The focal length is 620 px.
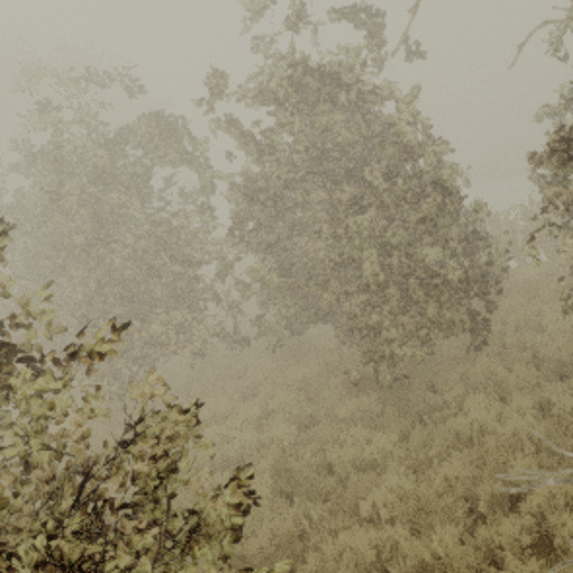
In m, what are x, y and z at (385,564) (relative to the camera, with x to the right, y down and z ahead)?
(1.08, 2.84, 6.62)

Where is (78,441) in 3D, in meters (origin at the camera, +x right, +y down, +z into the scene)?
(-0.95, 0.72, 3.31)

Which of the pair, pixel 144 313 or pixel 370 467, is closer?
pixel 370 467

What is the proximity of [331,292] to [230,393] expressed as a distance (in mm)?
3634

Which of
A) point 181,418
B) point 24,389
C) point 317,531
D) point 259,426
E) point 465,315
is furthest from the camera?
point 259,426

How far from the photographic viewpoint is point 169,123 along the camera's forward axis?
12917mm

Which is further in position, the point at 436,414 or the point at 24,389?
the point at 436,414

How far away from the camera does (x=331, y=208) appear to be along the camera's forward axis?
33.3 ft

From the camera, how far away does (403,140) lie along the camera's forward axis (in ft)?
28.0

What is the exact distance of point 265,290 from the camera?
1195 cm

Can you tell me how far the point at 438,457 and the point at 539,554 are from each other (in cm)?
211

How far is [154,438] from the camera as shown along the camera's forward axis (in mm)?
3453

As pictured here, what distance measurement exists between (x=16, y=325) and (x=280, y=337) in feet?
26.5

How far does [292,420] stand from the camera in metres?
11.0

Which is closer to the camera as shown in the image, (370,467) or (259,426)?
(370,467)

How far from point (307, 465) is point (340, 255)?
10.5 ft

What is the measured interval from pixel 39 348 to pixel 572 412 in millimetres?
6857

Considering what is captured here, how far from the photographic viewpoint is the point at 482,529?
6317 mm

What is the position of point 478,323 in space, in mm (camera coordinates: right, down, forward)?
(3308, 623, 10277)

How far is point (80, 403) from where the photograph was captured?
16622 mm

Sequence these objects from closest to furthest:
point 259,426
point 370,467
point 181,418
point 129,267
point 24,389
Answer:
point 24,389 → point 181,418 → point 370,467 → point 259,426 → point 129,267

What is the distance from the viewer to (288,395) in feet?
38.9

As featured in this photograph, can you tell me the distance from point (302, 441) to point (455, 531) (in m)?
4.11
